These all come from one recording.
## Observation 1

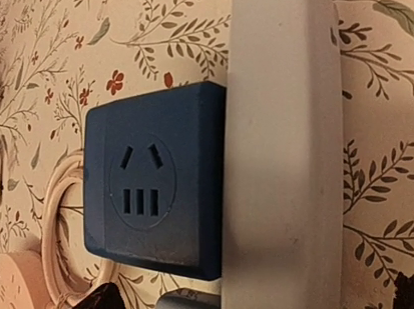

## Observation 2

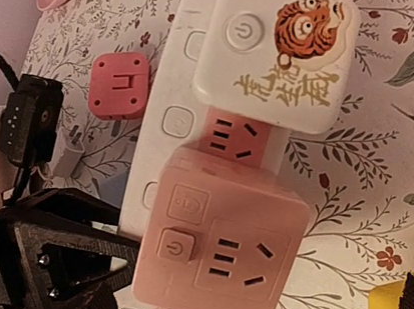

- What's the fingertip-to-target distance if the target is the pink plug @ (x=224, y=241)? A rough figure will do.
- Approximately 0.03 meters
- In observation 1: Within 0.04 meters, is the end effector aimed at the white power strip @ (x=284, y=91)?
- No
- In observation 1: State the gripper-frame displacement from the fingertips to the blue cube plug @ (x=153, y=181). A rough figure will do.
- 0.03 meters to the left, then 0.03 meters up, then 0.02 meters forward
